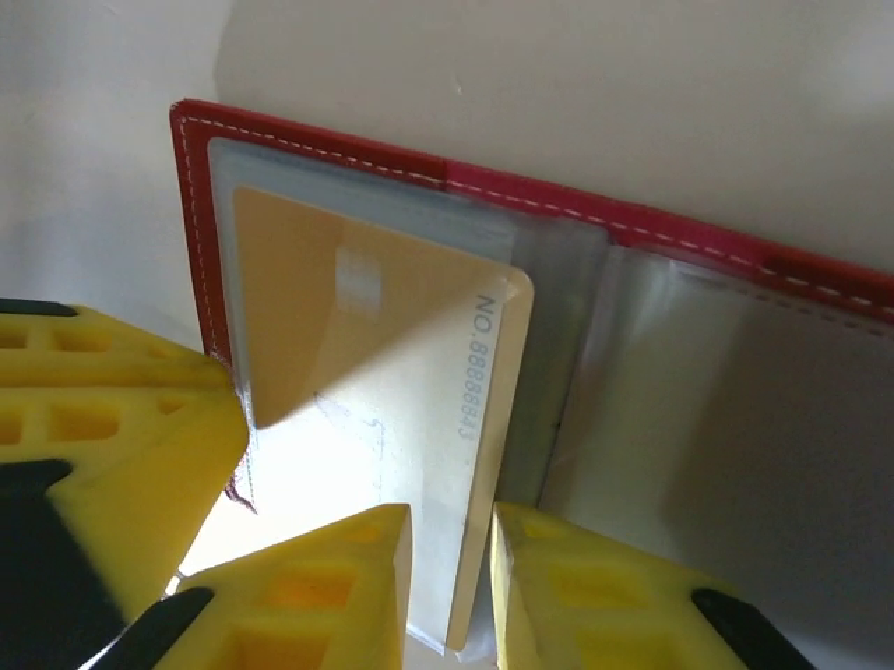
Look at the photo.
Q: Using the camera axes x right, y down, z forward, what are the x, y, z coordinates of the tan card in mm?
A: [-9, 1, 86]
